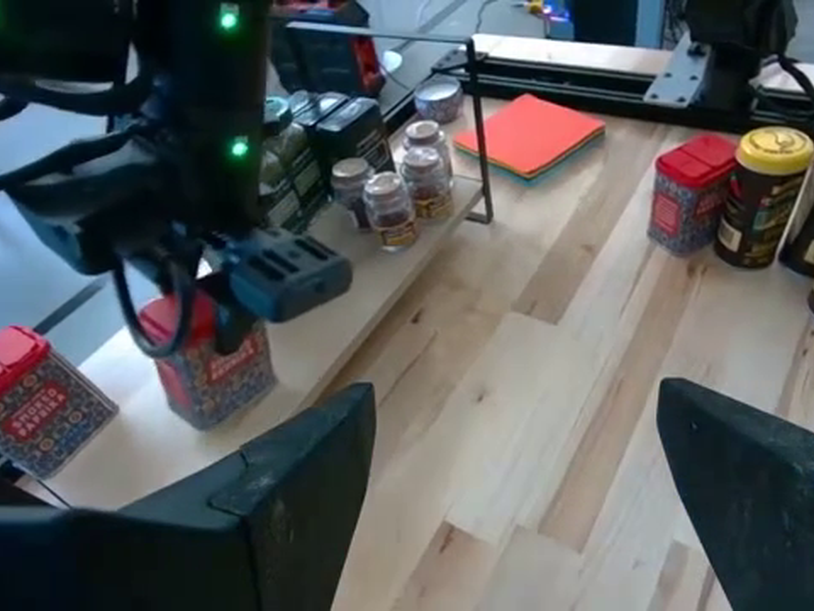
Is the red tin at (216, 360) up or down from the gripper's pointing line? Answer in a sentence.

For pointing at the red tin at (216, 360), the required vertical shift in the end effector's frame is down.

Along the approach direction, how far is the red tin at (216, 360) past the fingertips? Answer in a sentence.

Depth-wise, along the approach, the red tin at (216, 360) lies in front of the fingers by 22.3 centimeters.

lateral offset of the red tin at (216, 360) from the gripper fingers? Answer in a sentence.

The left-right offset of the red tin at (216, 360) with respect to the end effector is 16.8 centimeters left.

